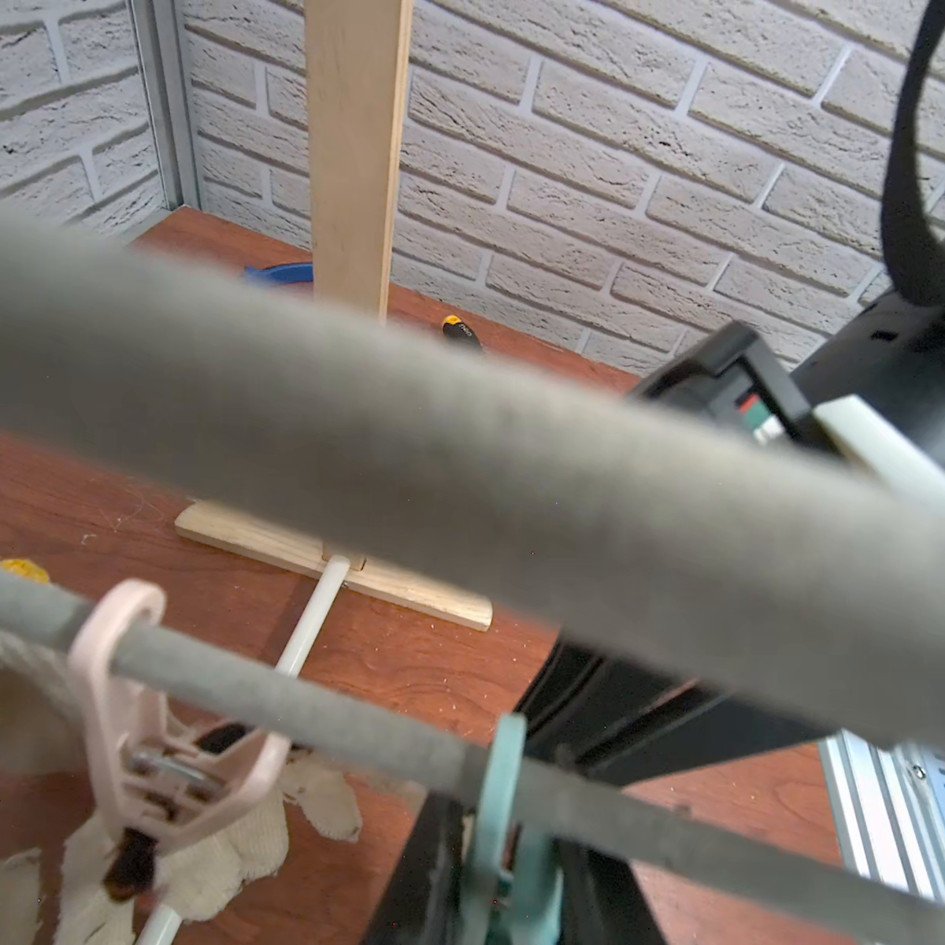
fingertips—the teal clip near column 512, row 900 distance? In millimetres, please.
Estimated at 18 mm.
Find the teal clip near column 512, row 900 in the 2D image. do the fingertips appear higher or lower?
The fingertips are higher in the 2D image.
